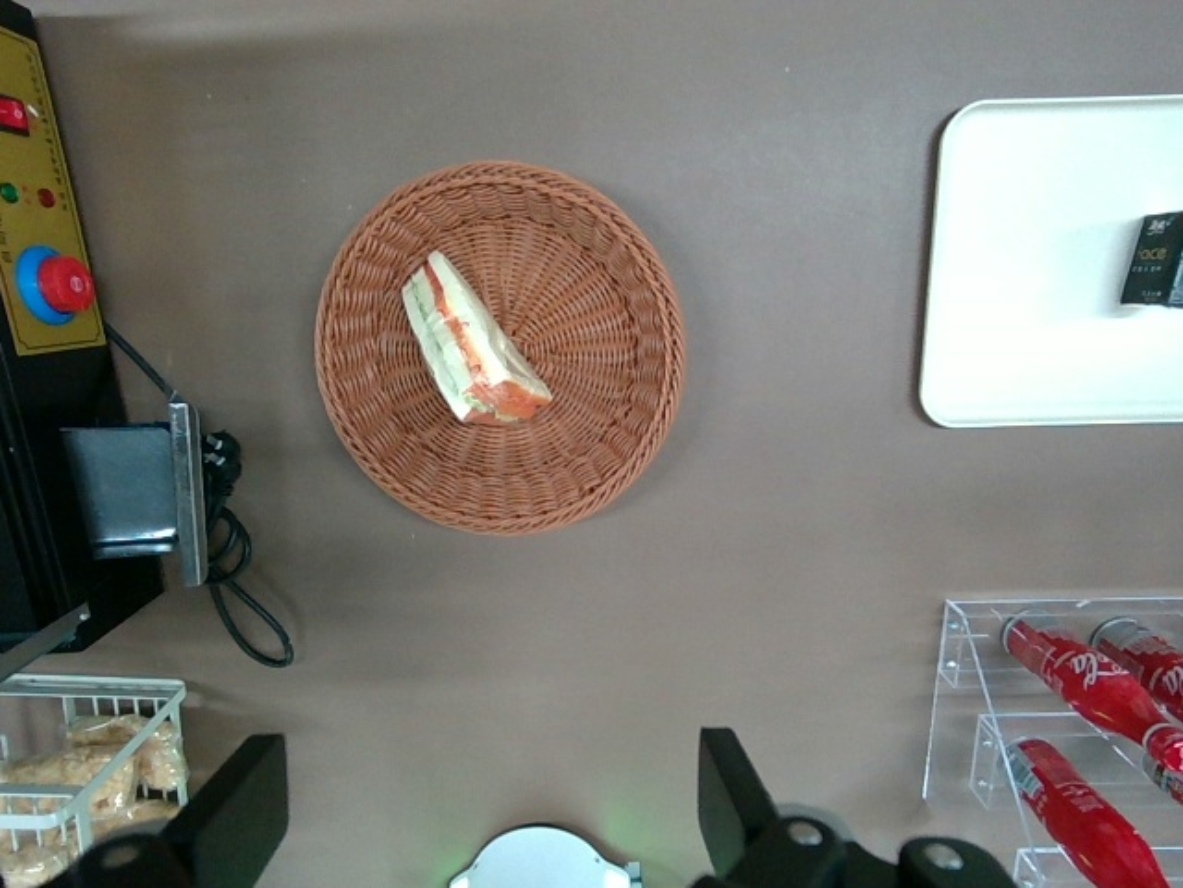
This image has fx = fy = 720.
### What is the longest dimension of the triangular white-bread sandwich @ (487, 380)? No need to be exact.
14 centimetres

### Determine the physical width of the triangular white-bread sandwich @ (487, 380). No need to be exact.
6 centimetres

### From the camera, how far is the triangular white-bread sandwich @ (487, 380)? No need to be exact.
52 centimetres

